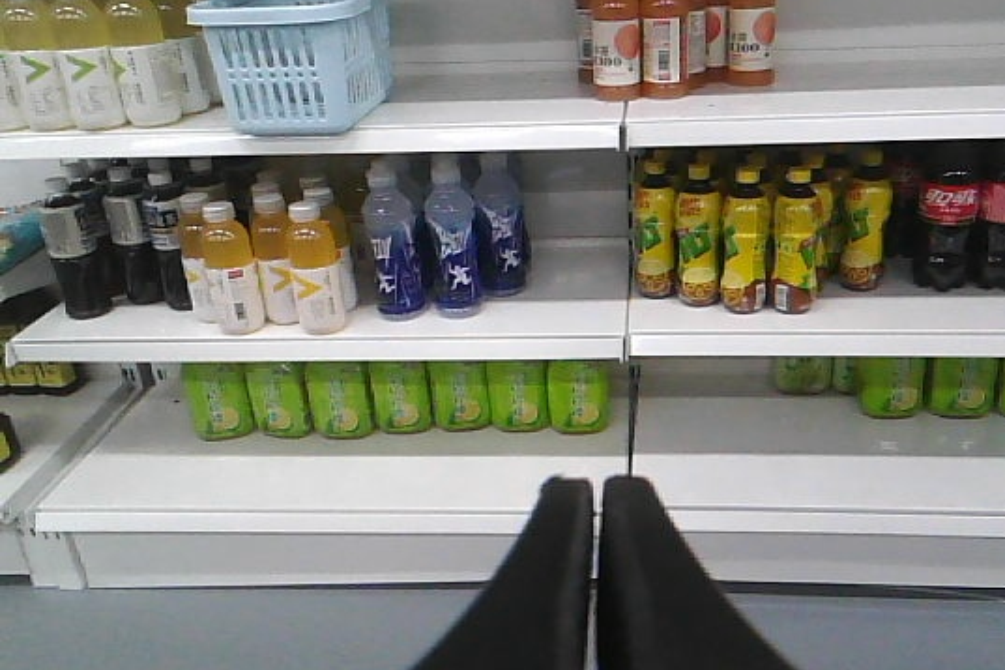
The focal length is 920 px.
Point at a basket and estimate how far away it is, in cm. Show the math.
Location: (292, 45)
Edge pixels: (207, 48), (377, 44)
Size in the image = sqrt((377 - 207)^2 + (48 - 44)^2) = 170 px
Real size ≈ 20.9 cm
Distance from the camera = focal length * real size / size in the image = 920 * 20.9 / 170 = 113.1 cm
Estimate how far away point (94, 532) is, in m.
1.404
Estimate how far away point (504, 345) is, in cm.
129.0
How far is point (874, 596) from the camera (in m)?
1.368
